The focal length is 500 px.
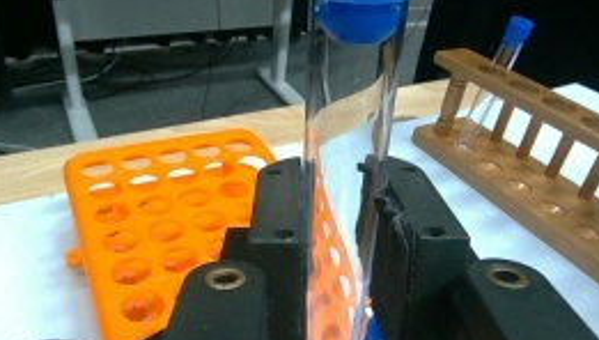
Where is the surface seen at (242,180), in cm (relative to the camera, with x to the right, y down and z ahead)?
(-3.4, 0.6, 29.7)

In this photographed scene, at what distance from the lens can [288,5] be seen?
5.911ft

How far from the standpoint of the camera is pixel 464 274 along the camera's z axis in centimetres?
7.3

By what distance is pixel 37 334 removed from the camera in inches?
9.80

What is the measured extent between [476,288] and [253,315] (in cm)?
3.1

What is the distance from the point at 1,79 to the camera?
1447mm

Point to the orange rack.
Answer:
(148,219)

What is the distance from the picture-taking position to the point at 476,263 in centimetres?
7.5

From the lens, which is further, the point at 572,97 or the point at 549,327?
the point at 572,97

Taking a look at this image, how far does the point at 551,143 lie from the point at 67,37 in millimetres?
1452

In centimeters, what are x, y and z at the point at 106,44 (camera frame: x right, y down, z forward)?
(-79.7, -51.6, 205.5)

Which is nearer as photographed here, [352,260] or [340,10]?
[340,10]

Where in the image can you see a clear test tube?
(343, 253)

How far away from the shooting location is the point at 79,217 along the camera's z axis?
25.5cm

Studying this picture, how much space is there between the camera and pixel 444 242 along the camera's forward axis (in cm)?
7.3

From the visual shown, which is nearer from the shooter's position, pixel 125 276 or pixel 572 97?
pixel 125 276

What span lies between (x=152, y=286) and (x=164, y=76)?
1.861 m

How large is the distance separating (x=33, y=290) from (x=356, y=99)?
266 millimetres

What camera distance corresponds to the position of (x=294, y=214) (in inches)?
3.16
